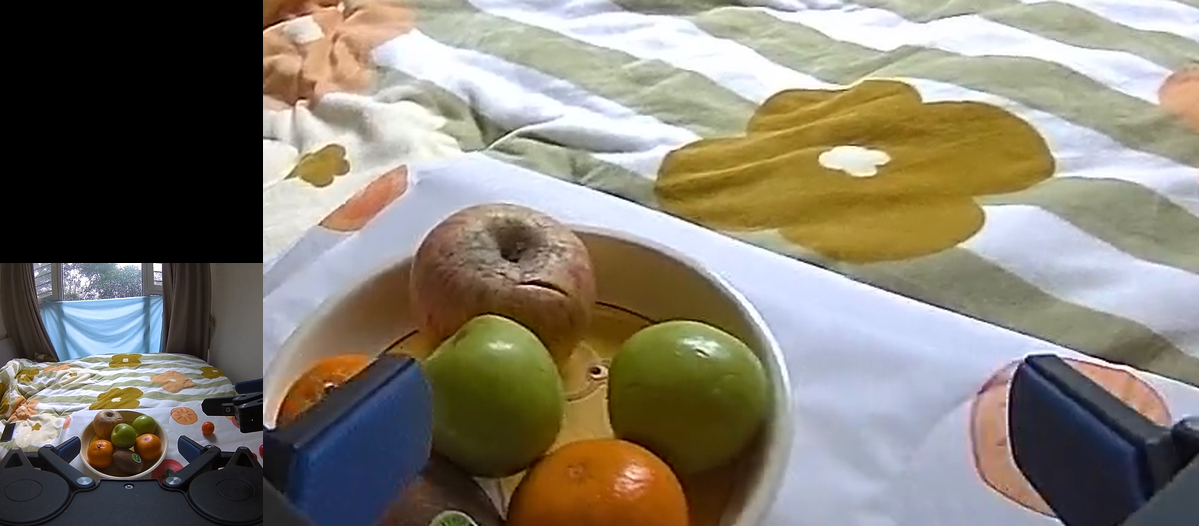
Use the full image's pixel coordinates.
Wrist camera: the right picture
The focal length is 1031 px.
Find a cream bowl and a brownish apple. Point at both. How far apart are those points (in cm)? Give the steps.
Cream bowl: at (761, 451), depth ~ 33.9 cm
Brownish apple: at (501, 278), depth ~ 36.3 cm
Gap in the image plane ~ 10.9 cm
Depth gap = 36.3 - 33.9 = 2.4 cm
Total distance = sqrt(gap in the image plane**2 + depth gap**2) = sqrt(10.9**2 + 2.4**2) = 11.2 cm
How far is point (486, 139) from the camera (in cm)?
90.1
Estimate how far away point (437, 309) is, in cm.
36.3
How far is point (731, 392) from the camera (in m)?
0.34
